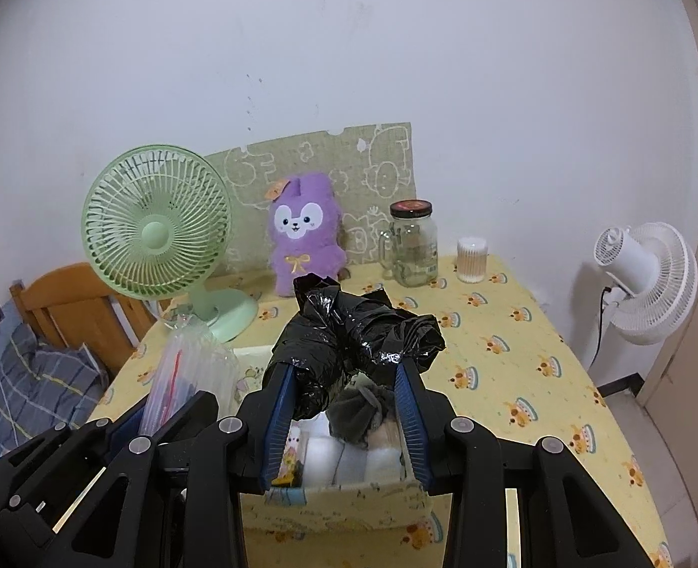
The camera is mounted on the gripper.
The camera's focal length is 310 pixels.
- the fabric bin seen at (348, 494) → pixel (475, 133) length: 598 mm
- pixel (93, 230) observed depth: 289 mm
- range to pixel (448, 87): 468 mm
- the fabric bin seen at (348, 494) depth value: 153 mm
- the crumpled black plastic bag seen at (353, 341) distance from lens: 124 mm
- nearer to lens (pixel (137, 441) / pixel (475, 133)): pixel (137, 441)
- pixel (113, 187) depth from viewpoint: 284 mm
